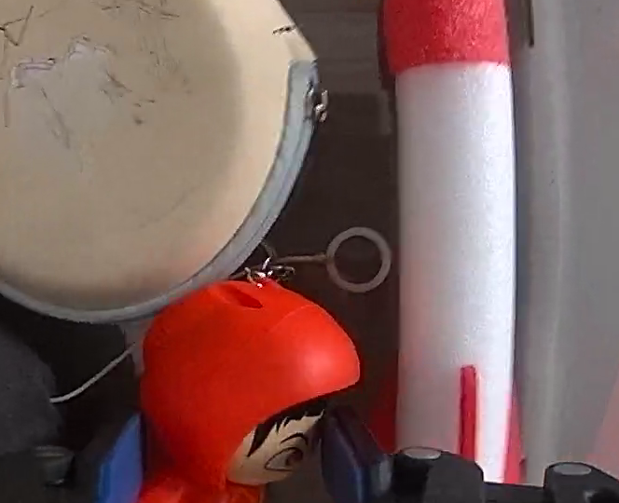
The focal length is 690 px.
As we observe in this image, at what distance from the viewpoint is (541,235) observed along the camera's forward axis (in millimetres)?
204

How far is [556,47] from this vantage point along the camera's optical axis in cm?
19.7

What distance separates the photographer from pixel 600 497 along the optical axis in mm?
84

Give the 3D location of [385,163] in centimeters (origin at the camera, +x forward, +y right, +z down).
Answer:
(20.4, 2.3, -2.6)

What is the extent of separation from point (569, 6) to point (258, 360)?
0.146m

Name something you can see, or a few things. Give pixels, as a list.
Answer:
- small metal ring (360,259)
- round beige pouch (99,138)
- foam rocket (453,231)

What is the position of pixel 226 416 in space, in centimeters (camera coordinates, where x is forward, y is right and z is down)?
(13.1, -1.6, 3.2)

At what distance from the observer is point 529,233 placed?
204mm

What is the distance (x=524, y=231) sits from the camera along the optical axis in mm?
204

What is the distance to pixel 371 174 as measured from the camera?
8.03 inches

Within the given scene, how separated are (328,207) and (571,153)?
77 mm

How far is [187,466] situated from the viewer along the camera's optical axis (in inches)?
5.31

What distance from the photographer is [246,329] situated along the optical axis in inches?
5.36
